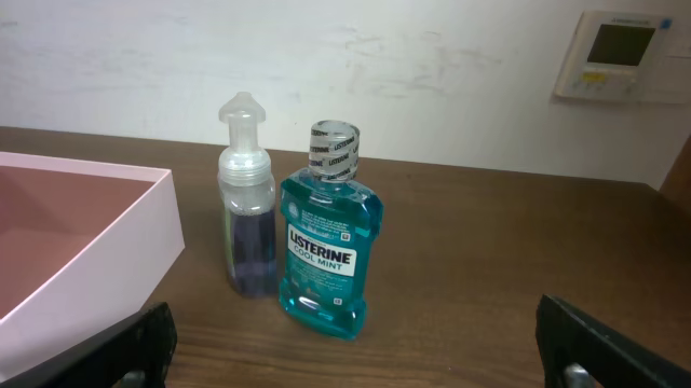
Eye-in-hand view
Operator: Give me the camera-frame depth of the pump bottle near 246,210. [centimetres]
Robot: Somewhere near 27.7 cm.
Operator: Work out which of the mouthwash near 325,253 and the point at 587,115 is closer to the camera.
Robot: The mouthwash near 325,253 is closest.
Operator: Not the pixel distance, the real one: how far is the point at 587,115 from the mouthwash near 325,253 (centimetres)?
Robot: Roughly 53.9 cm in a straight line.
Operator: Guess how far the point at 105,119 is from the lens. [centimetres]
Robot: The point at 105,119 sits about 61.3 cm away.
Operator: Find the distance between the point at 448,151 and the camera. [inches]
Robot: Around 24.0 in.
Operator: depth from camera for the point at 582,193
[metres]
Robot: Roughly 0.571 m.
